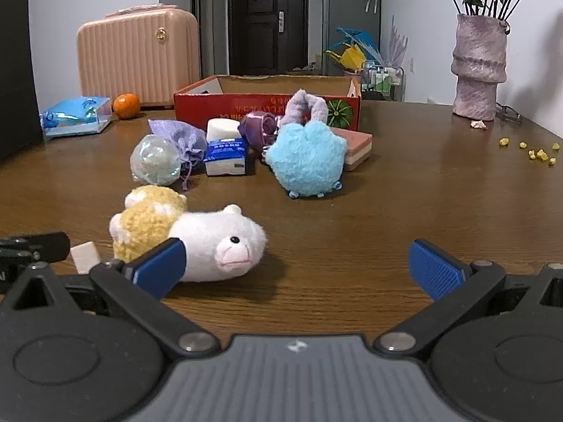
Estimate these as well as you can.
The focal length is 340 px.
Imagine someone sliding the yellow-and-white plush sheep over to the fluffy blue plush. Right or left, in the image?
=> right
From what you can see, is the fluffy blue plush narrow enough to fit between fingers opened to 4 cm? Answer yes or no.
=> no
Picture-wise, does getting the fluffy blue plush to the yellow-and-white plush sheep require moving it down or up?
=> down
